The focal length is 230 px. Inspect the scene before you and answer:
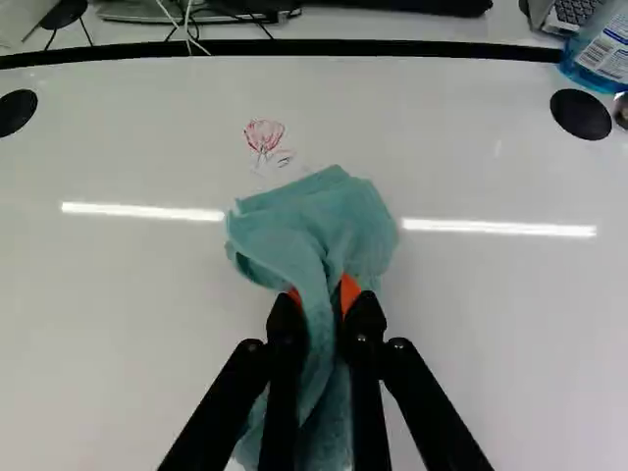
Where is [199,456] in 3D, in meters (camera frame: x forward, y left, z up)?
(0.079, 0.043, -0.074)

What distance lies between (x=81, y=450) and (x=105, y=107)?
0.413m

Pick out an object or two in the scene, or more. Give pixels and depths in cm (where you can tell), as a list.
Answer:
- red scribble (263, 135): 30.7 cm
- round black desk grommet (581, 115): 31.4 cm
- green towel (319, 221)

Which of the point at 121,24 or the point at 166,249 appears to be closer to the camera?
the point at 166,249

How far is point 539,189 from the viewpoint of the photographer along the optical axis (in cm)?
28.4

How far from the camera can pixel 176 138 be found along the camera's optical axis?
1.005 ft

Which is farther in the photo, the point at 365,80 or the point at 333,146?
the point at 365,80

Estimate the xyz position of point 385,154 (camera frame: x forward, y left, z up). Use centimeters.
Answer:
(29.9, -7.9, 11.4)

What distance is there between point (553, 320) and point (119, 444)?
17.49 inches

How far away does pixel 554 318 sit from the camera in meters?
0.241

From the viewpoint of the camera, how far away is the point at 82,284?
9.97 inches

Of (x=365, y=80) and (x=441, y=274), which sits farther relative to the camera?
(x=365, y=80)

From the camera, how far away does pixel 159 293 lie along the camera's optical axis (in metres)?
0.250

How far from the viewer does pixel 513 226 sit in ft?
0.888

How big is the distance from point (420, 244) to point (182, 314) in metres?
0.268

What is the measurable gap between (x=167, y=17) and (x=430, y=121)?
431 millimetres

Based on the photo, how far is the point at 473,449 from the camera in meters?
0.078

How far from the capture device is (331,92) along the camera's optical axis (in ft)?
1.071
